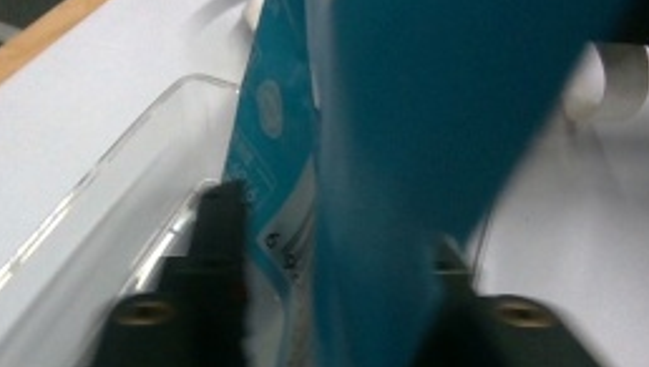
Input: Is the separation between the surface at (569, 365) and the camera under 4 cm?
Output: No.
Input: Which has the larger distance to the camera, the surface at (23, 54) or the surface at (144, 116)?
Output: The surface at (23, 54).
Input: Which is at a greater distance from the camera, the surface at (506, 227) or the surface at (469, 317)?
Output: The surface at (506, 227).
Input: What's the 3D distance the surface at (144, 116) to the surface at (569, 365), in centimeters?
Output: About 22.6 cm.
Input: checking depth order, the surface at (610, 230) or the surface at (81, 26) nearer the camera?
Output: The surface at (610, 230).
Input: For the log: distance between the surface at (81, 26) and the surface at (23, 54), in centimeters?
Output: About 5.4 cm.
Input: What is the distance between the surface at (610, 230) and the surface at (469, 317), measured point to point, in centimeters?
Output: About 29.3 cm.
